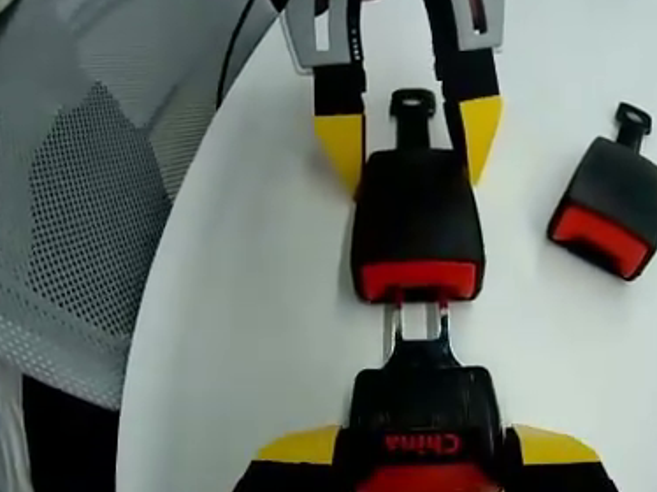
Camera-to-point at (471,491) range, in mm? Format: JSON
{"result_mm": 89}
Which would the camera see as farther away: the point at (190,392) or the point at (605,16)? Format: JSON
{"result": "point at (605,16)"}
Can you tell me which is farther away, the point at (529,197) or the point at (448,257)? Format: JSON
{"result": "point at (529,197)"}
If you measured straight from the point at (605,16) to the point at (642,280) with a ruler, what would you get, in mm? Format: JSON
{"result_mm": 390}
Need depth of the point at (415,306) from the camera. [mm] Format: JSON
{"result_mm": 142}
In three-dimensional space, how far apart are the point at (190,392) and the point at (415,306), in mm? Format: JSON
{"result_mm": 105}
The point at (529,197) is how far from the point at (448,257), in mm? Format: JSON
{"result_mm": 82}
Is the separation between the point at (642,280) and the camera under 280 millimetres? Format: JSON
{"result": true}
